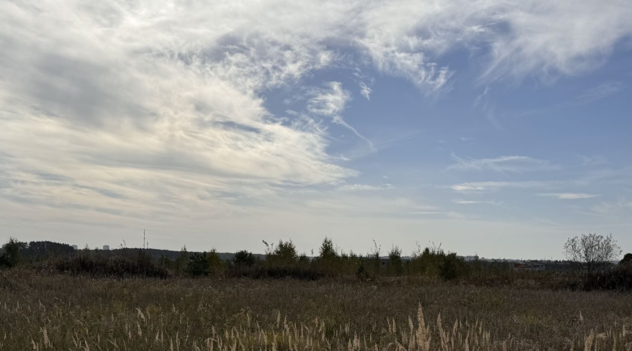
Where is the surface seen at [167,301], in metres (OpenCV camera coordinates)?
(-3.10, 2.62, 9.63)

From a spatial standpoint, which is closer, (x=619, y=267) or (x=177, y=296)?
(x=177, y=296)

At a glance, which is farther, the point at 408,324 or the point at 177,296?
the point at 177,296

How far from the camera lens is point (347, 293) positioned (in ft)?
40.1

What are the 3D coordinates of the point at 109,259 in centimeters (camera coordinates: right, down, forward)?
(-863, 350, 1933)

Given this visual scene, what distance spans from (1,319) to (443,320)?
724 centimetres

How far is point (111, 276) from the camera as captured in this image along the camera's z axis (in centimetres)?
1611

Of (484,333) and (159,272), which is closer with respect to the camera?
(484,333)

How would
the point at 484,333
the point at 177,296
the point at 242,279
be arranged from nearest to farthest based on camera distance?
the point at 484,333 → the point at 177,296 → the point at 242,279

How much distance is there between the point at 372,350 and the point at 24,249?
82.5m

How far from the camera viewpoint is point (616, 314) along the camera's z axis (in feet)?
32.1

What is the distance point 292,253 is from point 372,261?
21.7 ft

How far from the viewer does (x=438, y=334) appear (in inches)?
247

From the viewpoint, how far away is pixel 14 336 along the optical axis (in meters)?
6.03

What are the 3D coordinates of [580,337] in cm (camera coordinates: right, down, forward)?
(356, 218, 621)

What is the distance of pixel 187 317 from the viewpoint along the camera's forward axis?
7117mm

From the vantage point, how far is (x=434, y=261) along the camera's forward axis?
1223 inches

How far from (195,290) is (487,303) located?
709 centimetres

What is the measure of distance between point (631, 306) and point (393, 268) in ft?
78.4

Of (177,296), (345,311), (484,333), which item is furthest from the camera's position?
(177,296)

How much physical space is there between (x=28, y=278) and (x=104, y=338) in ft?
37.2

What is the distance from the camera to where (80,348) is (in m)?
5.23

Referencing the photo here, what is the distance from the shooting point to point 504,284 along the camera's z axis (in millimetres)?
21016
